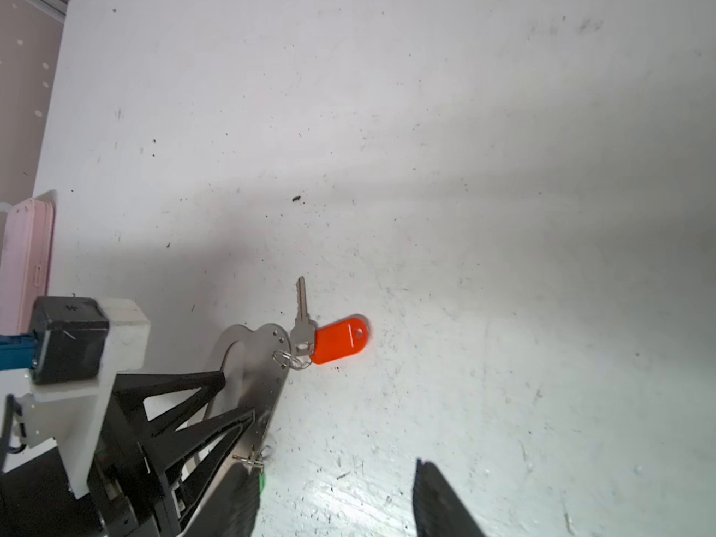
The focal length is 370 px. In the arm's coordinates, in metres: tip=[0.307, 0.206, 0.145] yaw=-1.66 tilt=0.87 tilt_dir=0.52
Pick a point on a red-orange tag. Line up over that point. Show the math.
Red-orange tag: at (343, 336)
Going straight down, the gripper lands at: (465, 413)
Error right in the image ≈ -0.073 m
Error up in the image ≈ 0.041 m
Image right, in the arm's axes = (cos(yaw), sin(yaw)) = (cos(-1.66), sin(-1.66)) = (-0.089, -0.996)
Image up, in the arm's axes = (-sin(yaw), cos(yaw)) = (0.996, -0.089)
Move = error right × image right + error up × image up = -0.073 × (-0.089, -0.996) + 0.041 × (0.996, -0.089) = (0.047, 0.069) m
New position = tip + move = (0.307, 0.206) + (0.047, 0.069) = (0.354, 0.275) m
Length of the move = √(0.047² + 0.069²) = 0.083 m
Lined up before moving (within 0.02 m)? 0.083 ≥ 0.02, so no
